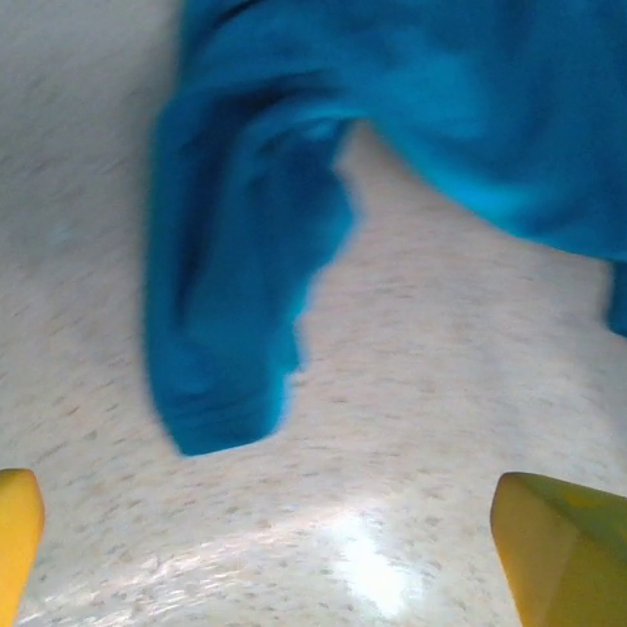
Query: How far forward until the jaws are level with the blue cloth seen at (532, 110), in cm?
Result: 26.4 cm
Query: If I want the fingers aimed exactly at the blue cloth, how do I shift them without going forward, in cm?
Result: Right: 16.1 cm; up: 4.3 cm
